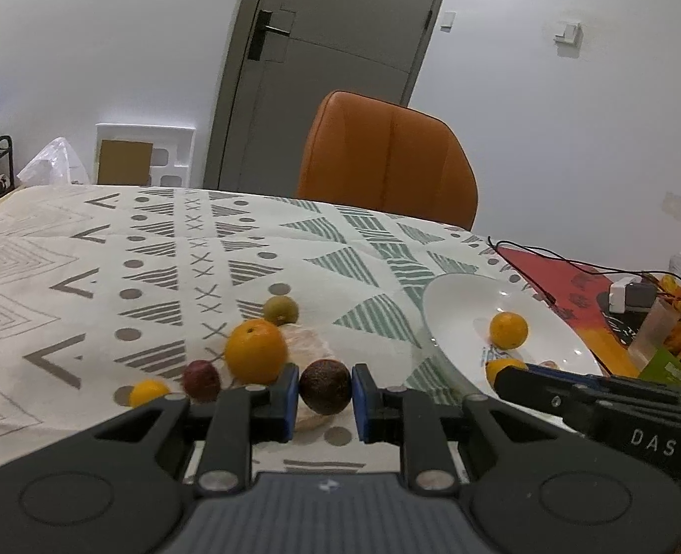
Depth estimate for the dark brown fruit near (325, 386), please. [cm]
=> 13.3 cm.
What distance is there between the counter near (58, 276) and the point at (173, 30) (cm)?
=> 145.3 cm.
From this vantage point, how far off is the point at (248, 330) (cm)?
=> 22.4 cm.
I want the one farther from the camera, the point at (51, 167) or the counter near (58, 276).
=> The point at (51, 167).
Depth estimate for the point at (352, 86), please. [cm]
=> 156.3 cm.
